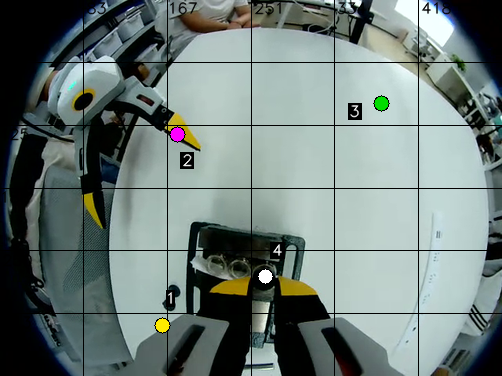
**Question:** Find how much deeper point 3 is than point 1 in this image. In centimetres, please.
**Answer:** 3.5 centimeters

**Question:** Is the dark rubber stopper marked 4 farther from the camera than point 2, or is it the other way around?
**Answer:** point 2

